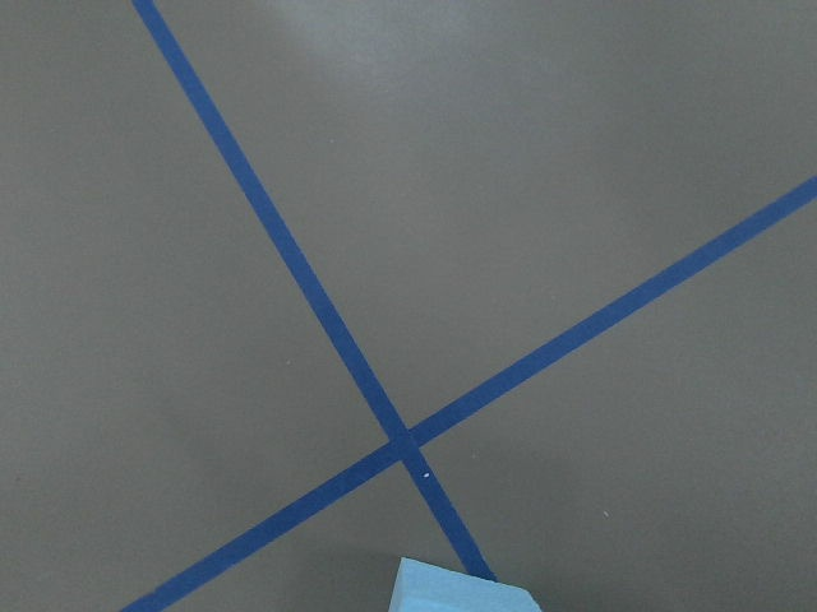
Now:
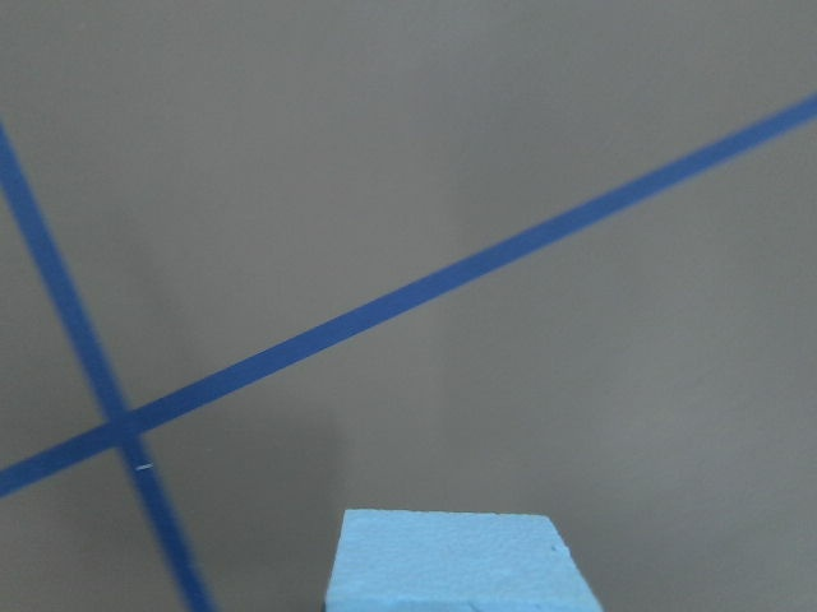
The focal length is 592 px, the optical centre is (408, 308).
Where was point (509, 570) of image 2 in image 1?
out of view
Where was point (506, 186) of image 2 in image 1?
[735, 164]
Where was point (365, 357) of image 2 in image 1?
[656, 335]
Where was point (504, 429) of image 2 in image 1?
[798, 376]
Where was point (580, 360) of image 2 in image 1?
out of view
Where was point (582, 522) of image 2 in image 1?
out of view
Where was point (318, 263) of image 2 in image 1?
[593, 263]
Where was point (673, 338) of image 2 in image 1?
out of view
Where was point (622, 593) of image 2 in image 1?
out of view
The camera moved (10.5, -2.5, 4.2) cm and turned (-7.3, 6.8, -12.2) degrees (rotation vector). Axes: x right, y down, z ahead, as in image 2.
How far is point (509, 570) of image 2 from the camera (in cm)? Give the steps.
Match in image 1: out of view, so can't triangulate
Estimated depth ≈ 13.5 cm
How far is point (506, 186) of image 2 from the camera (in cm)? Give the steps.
Match in image 1: (735, 164)
Lens distortion: small
Corrected for the turn = (735, 164) rotated by (7.3, -6.8, 12.2) degrees = (687, 157)
Disparity in x = 687 - 506 = 181 px
Pixels from centre = 687 - 408 = 279 px
Depth = (focal length · move right - pixels from centre · move ahead) / disparity = (592 · 10.5 - 279 · 4.2) / 181 = (6216 - 1171.8) / 181 = 5044.2 / 181 = 27.9 cm
